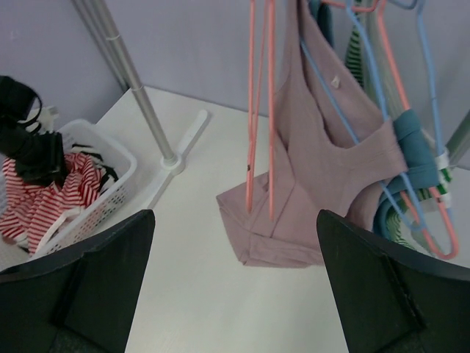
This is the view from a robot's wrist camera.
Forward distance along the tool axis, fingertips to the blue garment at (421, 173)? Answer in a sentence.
The approach-axis offset between the TCP and the blue garment at (421, 173) is 7.9 centimetres.
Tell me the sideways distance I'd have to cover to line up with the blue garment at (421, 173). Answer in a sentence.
I need to move sideways to line up with the blue garment at (421, 173), and the move is 15.9 centimetres to the right.
